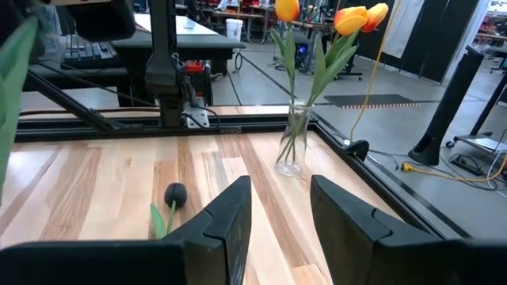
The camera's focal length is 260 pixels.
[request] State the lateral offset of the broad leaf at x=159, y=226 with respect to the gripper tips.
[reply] left by 149 millimetres
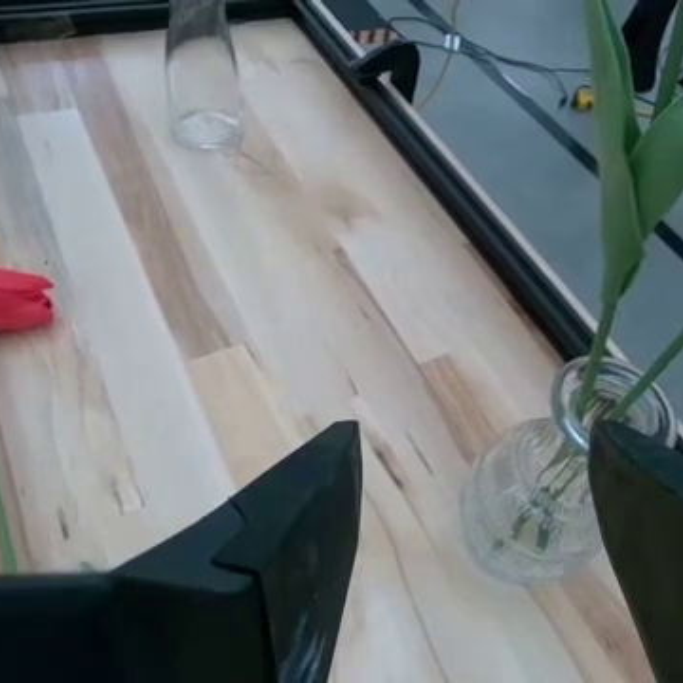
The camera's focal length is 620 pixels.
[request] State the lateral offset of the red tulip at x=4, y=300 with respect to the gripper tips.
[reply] left by 244 millimetres
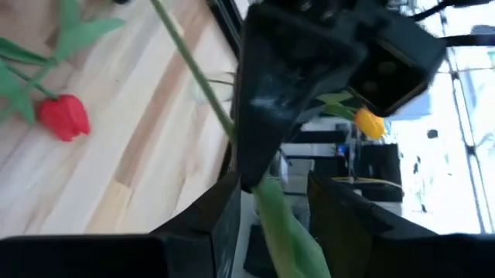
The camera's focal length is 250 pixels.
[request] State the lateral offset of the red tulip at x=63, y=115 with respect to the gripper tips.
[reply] left by 184 millimetres
